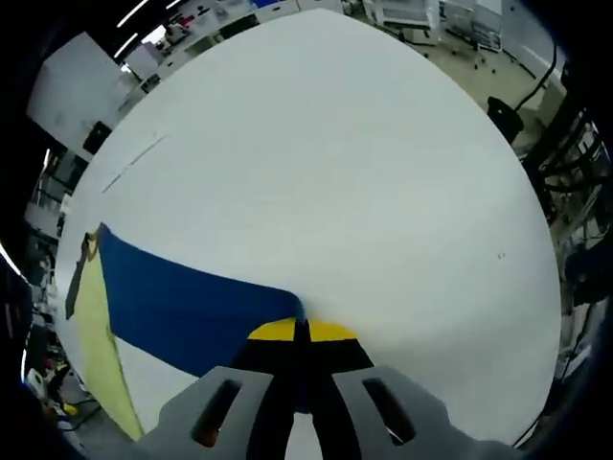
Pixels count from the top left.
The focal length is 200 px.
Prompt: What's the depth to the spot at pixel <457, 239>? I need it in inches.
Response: 4.2 inches.

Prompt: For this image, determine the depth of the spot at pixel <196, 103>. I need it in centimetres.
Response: 28.2 centimetres.

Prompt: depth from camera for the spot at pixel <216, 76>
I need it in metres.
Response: 0.308 metres.

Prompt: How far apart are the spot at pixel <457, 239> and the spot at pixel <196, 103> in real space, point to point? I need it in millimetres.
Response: 420 millimetres.

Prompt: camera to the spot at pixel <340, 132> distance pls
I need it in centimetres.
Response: 16.1 centimetres.

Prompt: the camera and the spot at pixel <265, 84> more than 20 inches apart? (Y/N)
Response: N.

